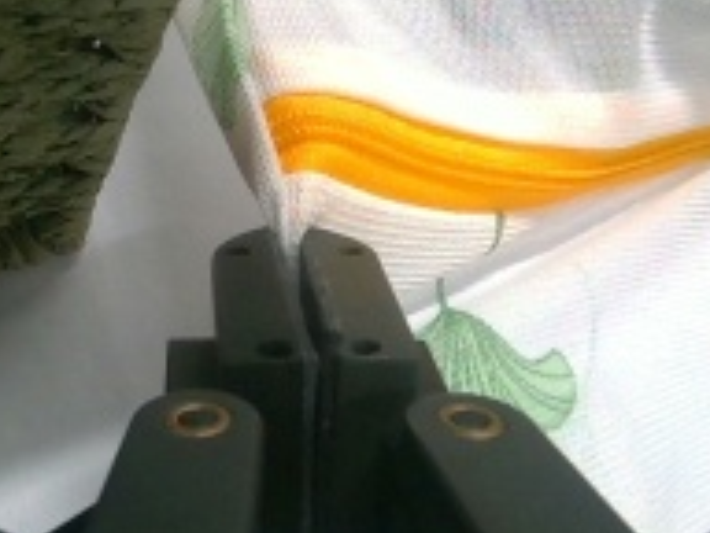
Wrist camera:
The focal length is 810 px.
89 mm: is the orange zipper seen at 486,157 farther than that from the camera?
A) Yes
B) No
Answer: A
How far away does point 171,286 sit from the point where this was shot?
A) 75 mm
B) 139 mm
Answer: B
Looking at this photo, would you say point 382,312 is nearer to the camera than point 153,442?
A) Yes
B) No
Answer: B
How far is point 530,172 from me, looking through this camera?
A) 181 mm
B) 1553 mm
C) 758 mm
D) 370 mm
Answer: A
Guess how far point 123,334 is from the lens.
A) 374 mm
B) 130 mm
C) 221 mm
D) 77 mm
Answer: B
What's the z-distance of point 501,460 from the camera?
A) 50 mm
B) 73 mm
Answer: B
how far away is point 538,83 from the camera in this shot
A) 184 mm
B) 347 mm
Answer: A
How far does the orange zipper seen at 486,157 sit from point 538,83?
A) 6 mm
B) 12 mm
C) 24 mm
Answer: C
